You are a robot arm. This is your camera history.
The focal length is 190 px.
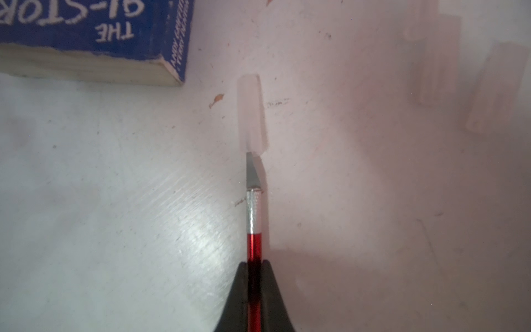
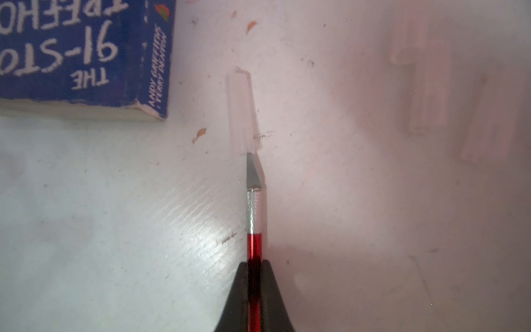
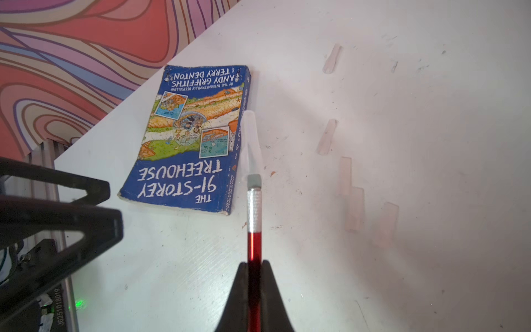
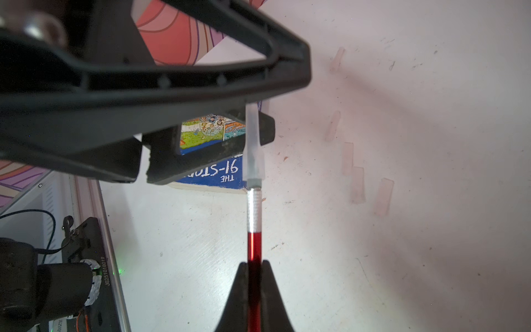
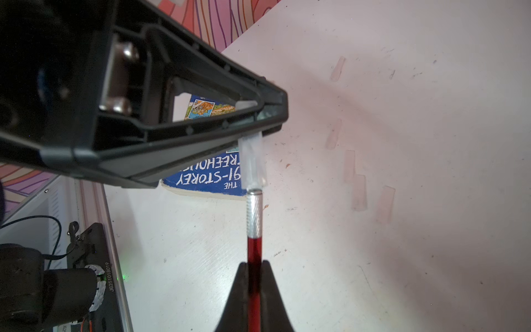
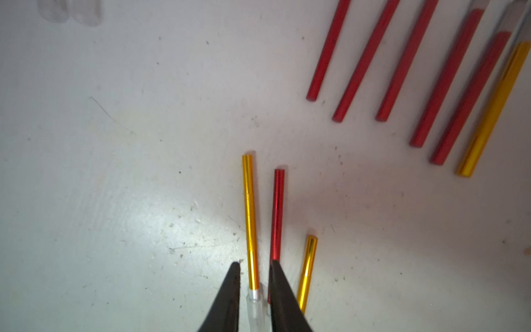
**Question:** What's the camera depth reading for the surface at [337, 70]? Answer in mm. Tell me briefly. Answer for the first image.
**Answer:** The camera is 103mm from the surface at [337, 70].

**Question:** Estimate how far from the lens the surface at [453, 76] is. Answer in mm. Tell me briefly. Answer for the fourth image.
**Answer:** 241mm, roughly.

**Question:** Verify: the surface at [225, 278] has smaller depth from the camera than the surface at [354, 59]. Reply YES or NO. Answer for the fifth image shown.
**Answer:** YES.

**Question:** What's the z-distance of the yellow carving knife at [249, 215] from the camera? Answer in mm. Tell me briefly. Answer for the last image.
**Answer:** That's 139mm.

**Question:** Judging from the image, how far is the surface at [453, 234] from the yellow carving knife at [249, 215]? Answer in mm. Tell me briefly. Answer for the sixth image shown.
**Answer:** Approximately 158mm.

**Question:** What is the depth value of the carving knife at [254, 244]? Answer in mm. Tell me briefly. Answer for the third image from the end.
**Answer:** It's 87mm away.

